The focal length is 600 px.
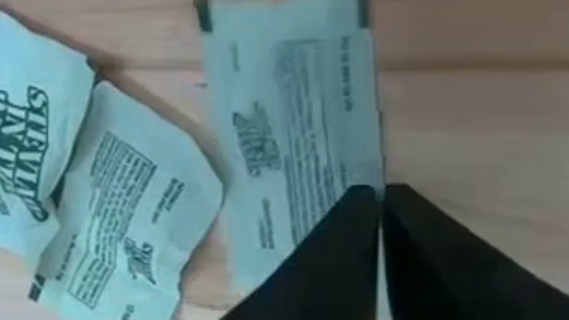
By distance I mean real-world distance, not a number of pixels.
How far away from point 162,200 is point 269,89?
0.034m

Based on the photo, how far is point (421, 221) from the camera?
0.088m

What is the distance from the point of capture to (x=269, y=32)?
10.5 cm

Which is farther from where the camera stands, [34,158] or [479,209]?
[34,158]

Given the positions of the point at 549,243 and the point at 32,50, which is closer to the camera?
the point at 549,243

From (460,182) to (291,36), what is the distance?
0.038 metres

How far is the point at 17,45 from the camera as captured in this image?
12.9 centimetres

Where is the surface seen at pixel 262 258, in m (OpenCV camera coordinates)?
(-0.004, 0.019, 0.122)

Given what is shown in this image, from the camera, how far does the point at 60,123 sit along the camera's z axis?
0.129 meters

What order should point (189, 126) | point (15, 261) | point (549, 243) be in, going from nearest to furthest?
point (549, 243) → point (189, 126) → point (15, 261)

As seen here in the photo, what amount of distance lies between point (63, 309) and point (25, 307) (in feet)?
0.058

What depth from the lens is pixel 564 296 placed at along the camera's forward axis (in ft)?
0.215

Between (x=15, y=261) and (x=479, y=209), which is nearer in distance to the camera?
(x=479, y=209)

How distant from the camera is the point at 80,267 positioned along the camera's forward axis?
14.1 cm

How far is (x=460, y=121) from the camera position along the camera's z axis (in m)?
0.097

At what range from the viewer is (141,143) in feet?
0.405

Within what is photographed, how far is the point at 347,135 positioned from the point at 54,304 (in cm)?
8.7

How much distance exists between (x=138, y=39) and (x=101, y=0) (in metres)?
0.011

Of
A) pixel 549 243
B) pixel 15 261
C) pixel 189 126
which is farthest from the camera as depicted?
pixel 15 261

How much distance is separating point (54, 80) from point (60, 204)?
0.094 ft

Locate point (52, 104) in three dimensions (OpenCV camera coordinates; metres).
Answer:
(-0.048, -0.012, 0.129)

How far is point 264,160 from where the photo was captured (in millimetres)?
114

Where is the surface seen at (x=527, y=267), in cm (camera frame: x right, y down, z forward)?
(4.1, 1.8, 10.1)
